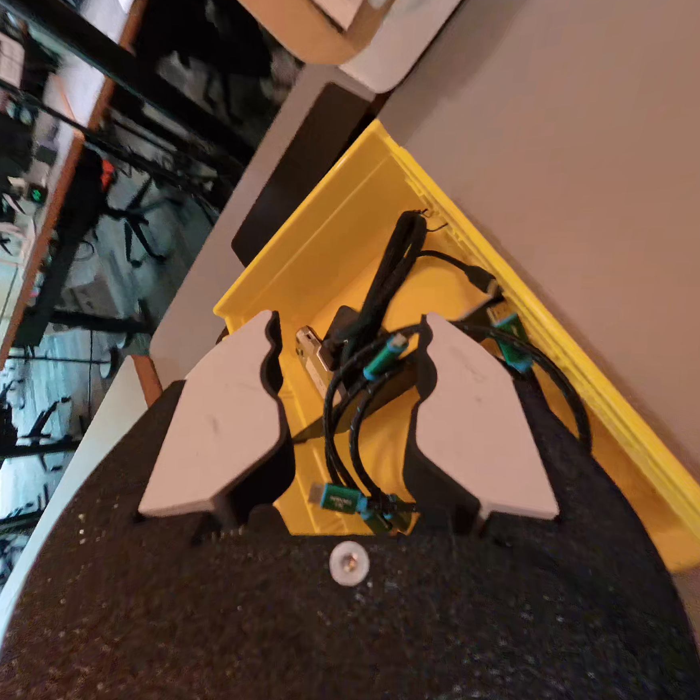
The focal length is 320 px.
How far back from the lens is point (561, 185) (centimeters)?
23.8 cm
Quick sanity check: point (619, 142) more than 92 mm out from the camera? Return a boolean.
true
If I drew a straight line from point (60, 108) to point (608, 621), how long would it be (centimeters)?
201.6 cm
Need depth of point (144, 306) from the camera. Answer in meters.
2.336 m
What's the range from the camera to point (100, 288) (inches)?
89.0 in
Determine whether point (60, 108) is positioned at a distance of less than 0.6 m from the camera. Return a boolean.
false
